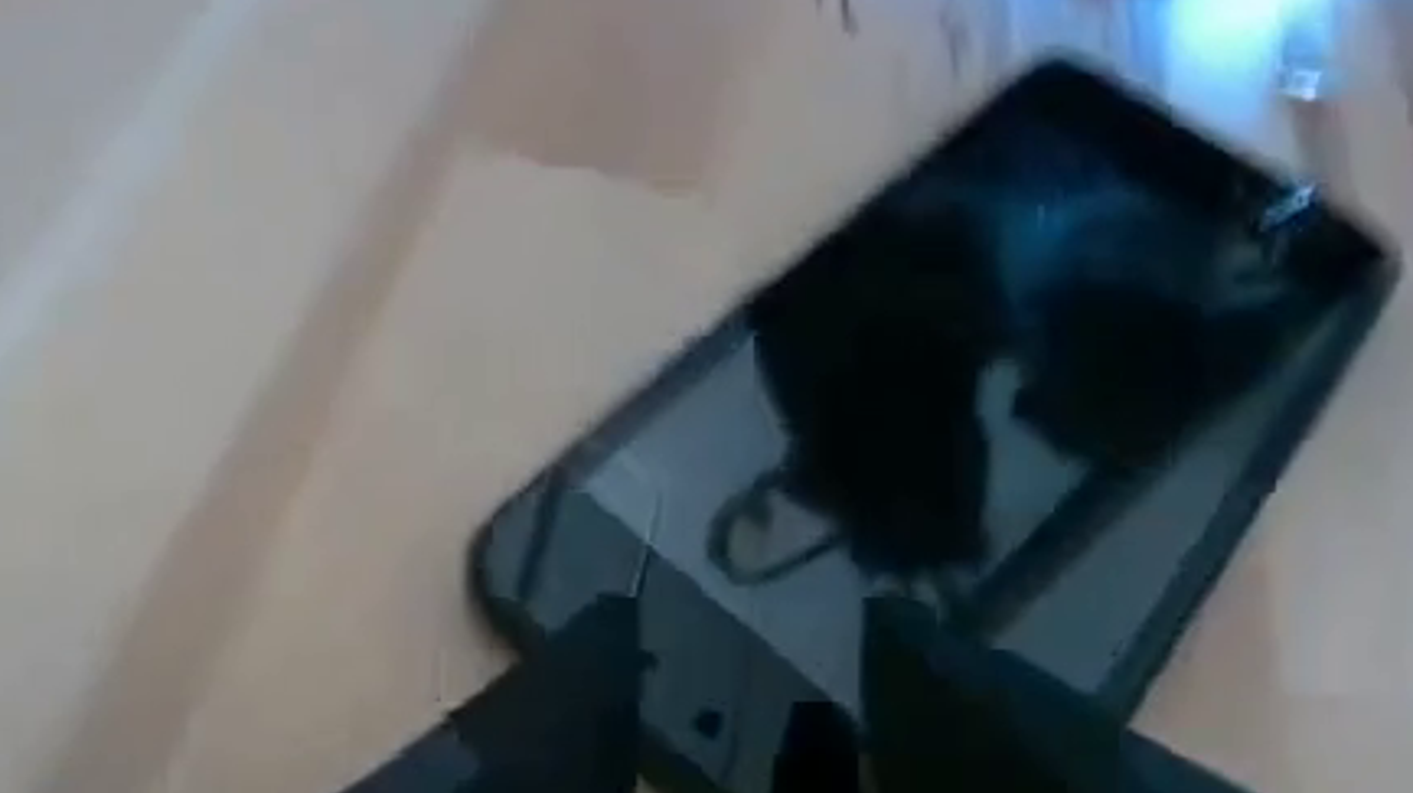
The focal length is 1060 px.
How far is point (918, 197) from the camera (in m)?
0.189
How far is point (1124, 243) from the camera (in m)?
0.186
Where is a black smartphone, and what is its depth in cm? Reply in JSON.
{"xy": [980, 425], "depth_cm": 16.6}
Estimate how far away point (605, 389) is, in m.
0.167
